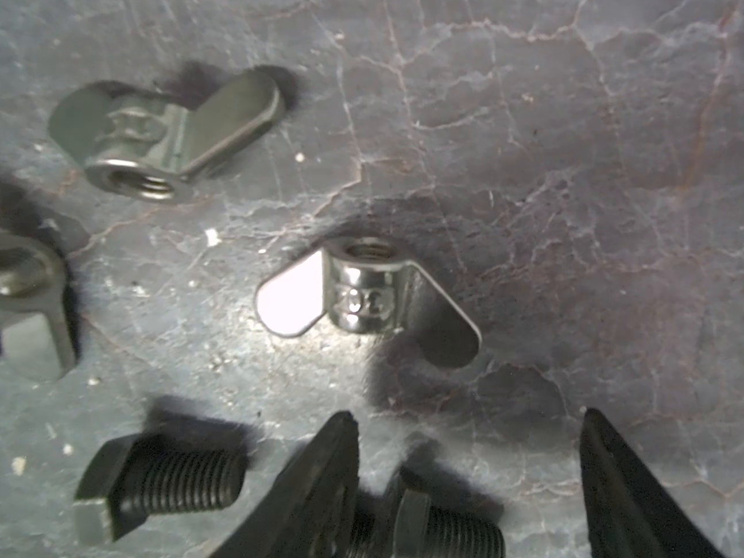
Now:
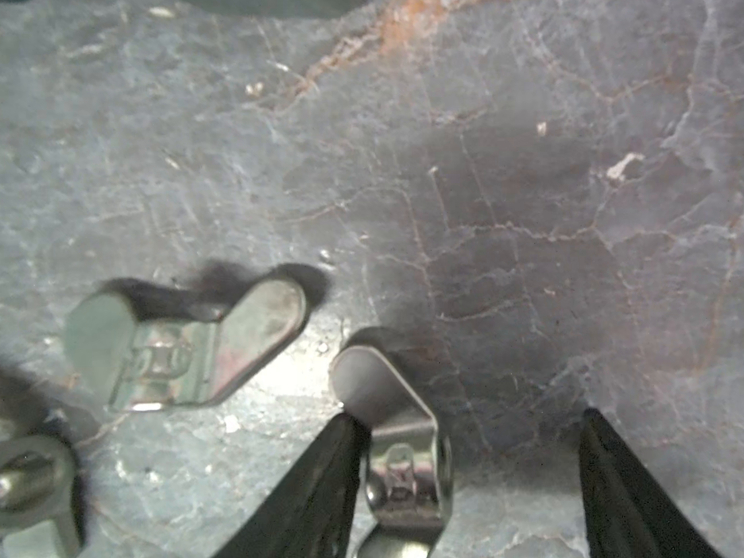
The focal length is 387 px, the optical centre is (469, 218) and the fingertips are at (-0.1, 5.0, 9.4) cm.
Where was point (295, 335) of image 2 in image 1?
[268, 126]
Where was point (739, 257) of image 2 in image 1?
[730, 60]
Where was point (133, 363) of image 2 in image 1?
[107, 127]
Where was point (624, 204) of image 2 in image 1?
out of view
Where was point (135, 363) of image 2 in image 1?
[109, 126]
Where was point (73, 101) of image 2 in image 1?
out of view
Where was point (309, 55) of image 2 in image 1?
out of view
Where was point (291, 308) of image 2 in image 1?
[265, 97]
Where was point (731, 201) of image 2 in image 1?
out of view
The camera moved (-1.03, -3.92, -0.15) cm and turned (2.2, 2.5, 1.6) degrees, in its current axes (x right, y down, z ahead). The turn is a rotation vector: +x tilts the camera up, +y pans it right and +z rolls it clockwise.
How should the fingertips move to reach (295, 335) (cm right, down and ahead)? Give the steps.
In image 1: (268, 126)
Lens distortion: small
With the camera's turn undone = (268, 126) rotated by (-2.2, -2.5, -1.6) degrees = (245, 145)
Shift in y = 145 - 335 = -190 px
Pixels from centre = 145 - 218 = -73 px
Depth = (focal length * move down - pixels from centre * move ahead) / shift = (387 * (-3.92) - (-73) * (-0.15)) / (-190) = (-1517.04 - 10.95) / (-190) = -1527.99 / (-190) = 8.0 cm
Right of the camera = (x - centre x) * depth / focal length = (295 - 469) * 8.0 / 387 = -3.6 cm
Down from the camera = (y - centre y) * depth / focal length = (335 - 218) * 8.0 / 387 = 2.4 cm
Offset = (right, down, depth) - fingertips = (-3.6, 2.4, 8.0) - (-0.1, 5.0, 9.4) = (-3.5, -2.6, -1.4) cm
Between the fingers? no
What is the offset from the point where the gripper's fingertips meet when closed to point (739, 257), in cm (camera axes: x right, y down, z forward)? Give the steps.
In image 1: (730, 60)
Lens distortion: small
With the camera's turn undone = (730, 60) rotated by (-2.2, -2.5, -1.6) degrees = (698, 74)
Shift in y = 74 - 257 = -183 px
Pixels from centre = 74 - 218 = -144 px
Depth = (focal length * move down - pixels from centre * move ahead) / shift = (387 * (-3.92) - (-144) * (-0.15)) / (-183) = (-1517.04 - 21.6) / (-183) = -1538.64 / (-183) = 8.4 cm
Right of the camera = (x - centre x) * depth / focal length = (739 - 469) * 8.4 / 387 = 5.9 cm
Down from the camera = (y - centre y) * depth / focal length = (257 - 218) * 8.4 / 387 = 0.8 cm
Offset = (right, down, depth) - fingertips = (5.9, 0.8, 8.4) - (-0.1, 5.0, 9.4) = (6.0, -4.2, -1.0) cm
Between the fingers? no
